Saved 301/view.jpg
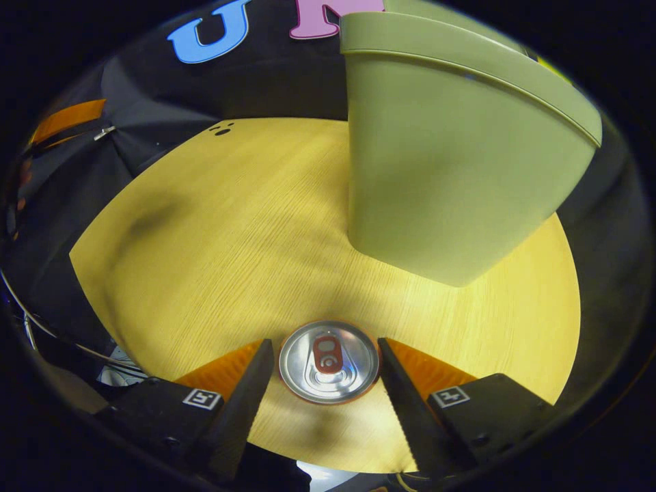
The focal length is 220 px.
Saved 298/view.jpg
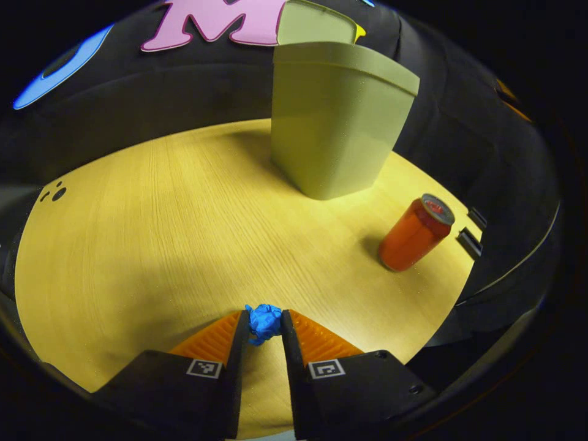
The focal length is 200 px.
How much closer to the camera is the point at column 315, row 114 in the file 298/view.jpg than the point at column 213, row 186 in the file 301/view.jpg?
134 millimetres

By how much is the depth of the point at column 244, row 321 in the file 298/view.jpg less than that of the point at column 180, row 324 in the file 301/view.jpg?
81 millimetres

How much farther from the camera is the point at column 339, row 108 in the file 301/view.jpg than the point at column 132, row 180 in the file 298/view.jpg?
190 millimetres

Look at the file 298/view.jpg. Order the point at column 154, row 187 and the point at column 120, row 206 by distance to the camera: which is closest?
the point at column 120, row 206

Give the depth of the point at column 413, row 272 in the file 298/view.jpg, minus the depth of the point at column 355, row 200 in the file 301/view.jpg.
57 millimetres

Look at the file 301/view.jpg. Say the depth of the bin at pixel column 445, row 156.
108 millimetres

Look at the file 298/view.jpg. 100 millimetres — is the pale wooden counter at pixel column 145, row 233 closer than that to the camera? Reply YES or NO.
NO

